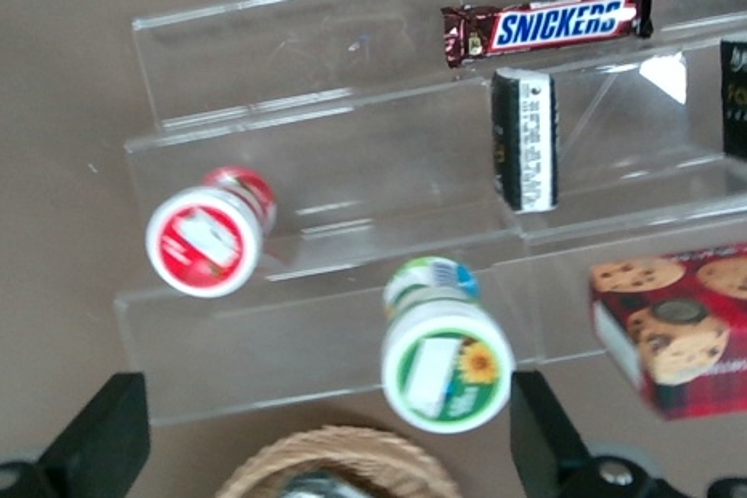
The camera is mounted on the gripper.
Prompt: The gripper must shift which way to line up with the green gum, left or right? Format: JSON
Response: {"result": "right"}

Prompt: How far away along the pointing direction is the green gum from the gripper fingertips? (in millimetres) Format: JSON
Response: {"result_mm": 99}

